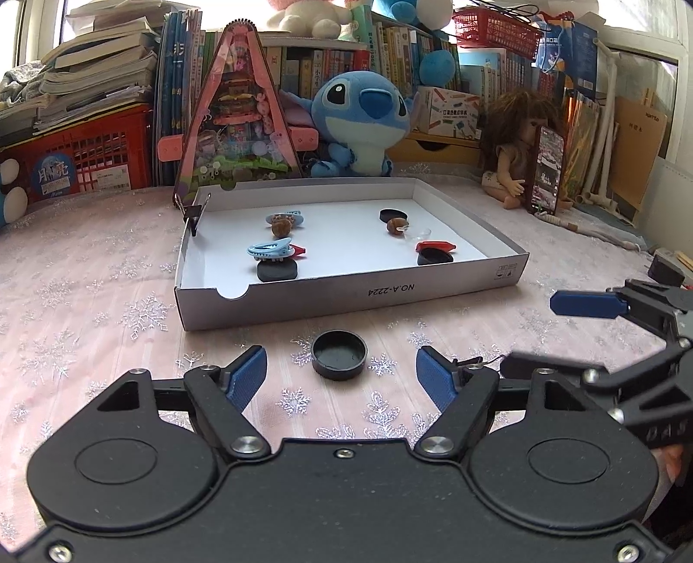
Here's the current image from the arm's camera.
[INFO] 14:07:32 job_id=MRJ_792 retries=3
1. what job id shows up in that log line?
the job id is MRJ_792.
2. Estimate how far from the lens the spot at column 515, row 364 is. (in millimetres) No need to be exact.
About 141 millimeters
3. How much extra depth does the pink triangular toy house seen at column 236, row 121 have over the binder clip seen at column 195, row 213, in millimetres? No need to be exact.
About 90 millimeters
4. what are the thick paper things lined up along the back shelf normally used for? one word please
reading
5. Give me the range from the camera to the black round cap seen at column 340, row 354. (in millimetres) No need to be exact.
About 194 millimeters
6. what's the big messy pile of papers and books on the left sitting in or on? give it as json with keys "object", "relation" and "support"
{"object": "pile of papers and books", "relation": "in", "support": "red plastic basket"}
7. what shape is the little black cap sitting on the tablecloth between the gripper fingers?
it's round, like a short open cylinder.
